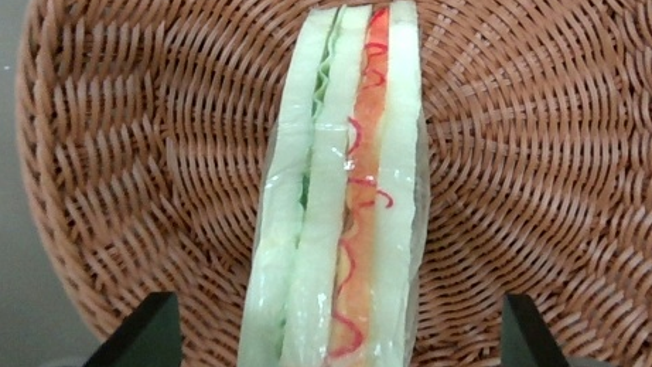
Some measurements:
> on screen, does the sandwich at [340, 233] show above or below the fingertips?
above
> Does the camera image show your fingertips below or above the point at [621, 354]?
above
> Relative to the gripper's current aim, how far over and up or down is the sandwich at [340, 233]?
0.2 centimetres to the left, 1.9 centimetres up
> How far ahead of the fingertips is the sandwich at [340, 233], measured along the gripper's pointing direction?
0.6 centimetres
